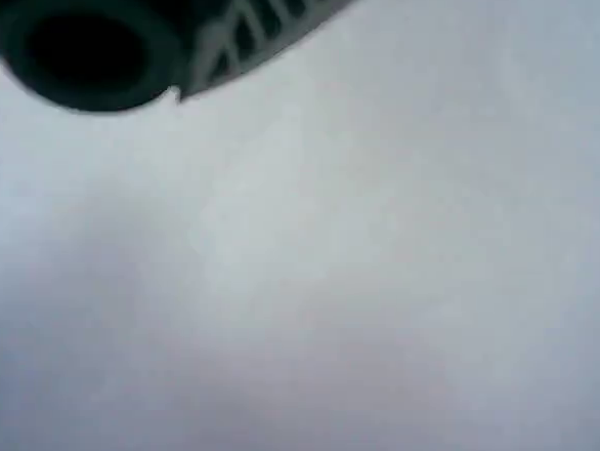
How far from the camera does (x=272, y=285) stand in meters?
0.19

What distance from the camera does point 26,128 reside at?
16.4 cm

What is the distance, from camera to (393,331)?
201mm

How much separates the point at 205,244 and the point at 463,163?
10.1 cm

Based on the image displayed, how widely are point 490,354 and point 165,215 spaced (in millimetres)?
150

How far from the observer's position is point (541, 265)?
0.602ft

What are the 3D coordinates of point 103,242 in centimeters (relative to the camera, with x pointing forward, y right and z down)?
(18.5, -7.8, 0.7)

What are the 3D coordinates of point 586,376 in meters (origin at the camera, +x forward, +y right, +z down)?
(0.210, 0.127, 0.067)

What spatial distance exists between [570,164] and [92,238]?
0.18 meters

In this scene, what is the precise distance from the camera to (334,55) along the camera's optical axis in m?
0.15

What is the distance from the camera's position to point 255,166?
167 millimetres

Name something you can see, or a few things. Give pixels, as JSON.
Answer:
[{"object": "black sleeve", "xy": [83, 50]}]

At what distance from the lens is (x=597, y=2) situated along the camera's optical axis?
139 millimetres

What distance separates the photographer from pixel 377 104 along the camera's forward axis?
0.15 metres

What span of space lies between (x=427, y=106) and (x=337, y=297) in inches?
3.31
